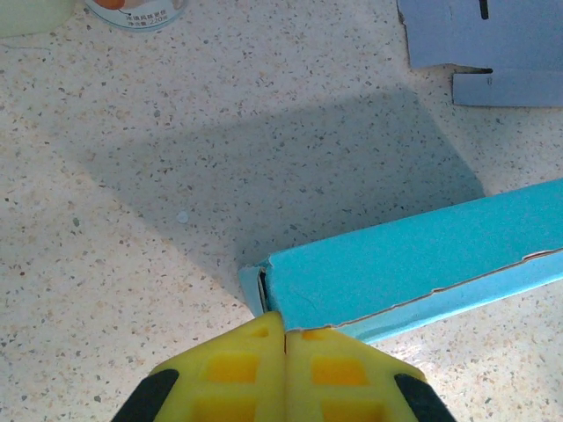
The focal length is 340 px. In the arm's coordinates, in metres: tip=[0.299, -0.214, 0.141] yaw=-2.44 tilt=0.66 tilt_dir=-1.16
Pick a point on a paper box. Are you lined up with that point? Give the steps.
Paper box: pixel (374, 283)
Where the gripper would land if it went straight down: (244, 294)
Gap right in the image ≈ 0.025 m
Gap up in the image ≈ 0.014 m
Image right, in the arm's axes = (cos(yaw), sin(yaw)) = (cos(-2.44), sin(-2.44)) = (-0.764, -0.645)
Image up, in the arm's axes = (-sin(yaw), cos(yaw)) = (0.645, -0.764)
Move = gap right · image right + gap up · image up = 0.025 · (-0.764, -0.645) + 0.014 · (0.645, -0.764) = (-0.010, -0.027) m
Target = tip + move = (0.299, -0.214) + (-0.010, -0.027) = (0.289, -0.241) m
Length of the move = √((-0.010)² + (-0.027)²) = 0.029 m
Lined up (within 0.02 m)? 0.029 ≥ 0.02, so no
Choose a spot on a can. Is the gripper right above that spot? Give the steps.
Can: pixel (134, 15)
Where the gripper would land if it went straight down: (244, 294)
Gap right in the image ≈ -0.074 m
Gap up in the image ≈ 0.175 m
Image right, in the arm's axes = (cos(yaw), sin(yaw)) = (cos(-2.44), sin(-2.44)) = (-0.764, -0.645)
Image up, in the arm's axes = (-sin(yaw), cos(yaw)) = (0.645, -0.764)
Move = gap right · image right + gap up · image up = -0.074 · (-0.764, -0.645) + 0.175 · (0.645, -0.764) = (0.169, -0.086) m
Target = tip + move = (0.299, -0.214) + (0.169, -0.086) = (0.468, -0.300) m
Length of the move = √(0.169² + (-0.086)²) = 0.190 m
Lined up (within 0.02 m)? 0.190 ≥ 0.02, so no
